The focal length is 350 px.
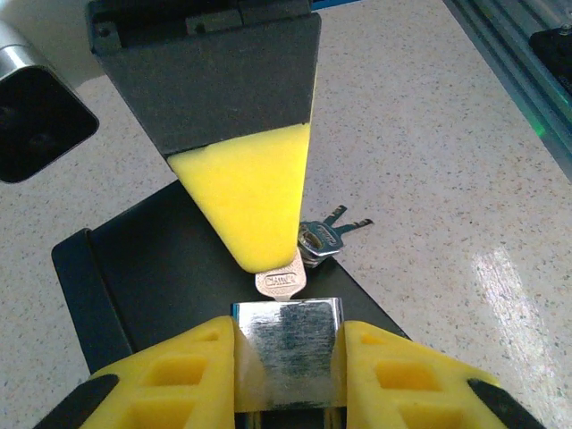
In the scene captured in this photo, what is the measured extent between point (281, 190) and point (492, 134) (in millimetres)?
347

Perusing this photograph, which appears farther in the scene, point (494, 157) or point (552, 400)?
point (494, 157)

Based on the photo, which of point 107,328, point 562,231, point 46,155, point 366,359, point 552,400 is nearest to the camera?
point 366,359

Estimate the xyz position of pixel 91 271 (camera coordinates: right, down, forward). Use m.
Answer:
(-0.071, 0.021, 0.127)

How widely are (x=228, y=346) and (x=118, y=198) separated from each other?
36.5 centimetres

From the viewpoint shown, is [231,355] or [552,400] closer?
[231,355]

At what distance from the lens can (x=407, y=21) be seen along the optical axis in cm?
48.2

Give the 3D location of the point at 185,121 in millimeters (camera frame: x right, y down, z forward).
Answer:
(-24, -22, 82)

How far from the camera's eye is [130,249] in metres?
0.13

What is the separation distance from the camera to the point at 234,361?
79mm

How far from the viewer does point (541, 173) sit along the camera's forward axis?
0.32 metres

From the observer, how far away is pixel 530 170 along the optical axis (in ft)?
1.06

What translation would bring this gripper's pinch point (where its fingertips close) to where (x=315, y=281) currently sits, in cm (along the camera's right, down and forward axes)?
(0.9, -1.0, 3.0)

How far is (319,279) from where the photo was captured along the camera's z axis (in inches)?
4.88

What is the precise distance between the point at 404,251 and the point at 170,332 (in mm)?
234

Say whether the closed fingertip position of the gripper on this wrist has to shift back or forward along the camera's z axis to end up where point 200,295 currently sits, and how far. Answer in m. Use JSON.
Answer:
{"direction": "forward", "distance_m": 0.028}

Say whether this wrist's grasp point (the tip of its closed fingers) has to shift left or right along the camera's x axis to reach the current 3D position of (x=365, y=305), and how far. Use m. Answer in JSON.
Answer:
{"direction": "right", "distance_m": 0.026}

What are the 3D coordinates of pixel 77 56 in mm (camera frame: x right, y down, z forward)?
(-74, -56, 122)

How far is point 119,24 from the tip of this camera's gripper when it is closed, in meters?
0.10

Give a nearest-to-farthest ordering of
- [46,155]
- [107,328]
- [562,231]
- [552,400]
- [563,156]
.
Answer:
[107,328] → [46,155] → [552,400] → [562,231] → [563,156]

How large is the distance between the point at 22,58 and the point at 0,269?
358 millimetres

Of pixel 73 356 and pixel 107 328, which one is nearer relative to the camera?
pixel 107 328

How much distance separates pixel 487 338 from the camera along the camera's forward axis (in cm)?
25.3

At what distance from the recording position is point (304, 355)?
0.08 meters

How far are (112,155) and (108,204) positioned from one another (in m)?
0.08

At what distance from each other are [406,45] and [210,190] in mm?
464

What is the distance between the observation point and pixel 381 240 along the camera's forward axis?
310 mm
